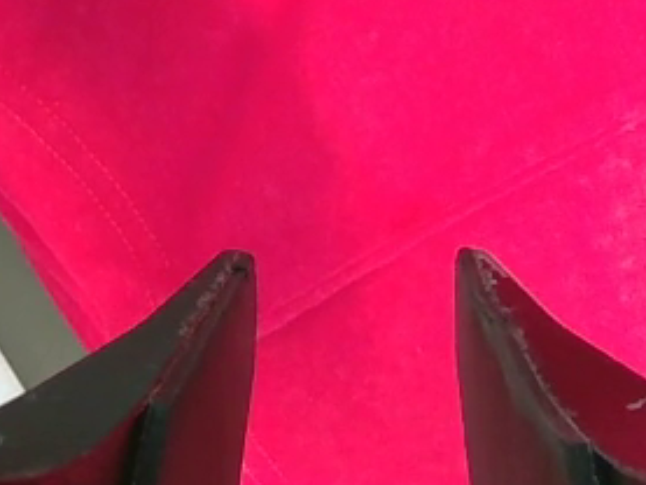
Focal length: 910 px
Depth comparison of pixel <586, 64> and pixel <24, 404>: the farther is pixel <586, 64>.
The segment joining pixel <530, 169> and pixel <213, 103> has a length of 7.1 cm.
The Euclidean distance from pixel <586, 64> to pixel <204, 110> measures 8.3 cm.
From the viewpoint of this photo, pixel <530, 169> is 19.5 cm away.
Pixel <204, 110> is at a depth of 20.2 cm.
Measured in 3D, the distance from pixel <24, 404> to pixel <248, 31> is 12.3 cm.
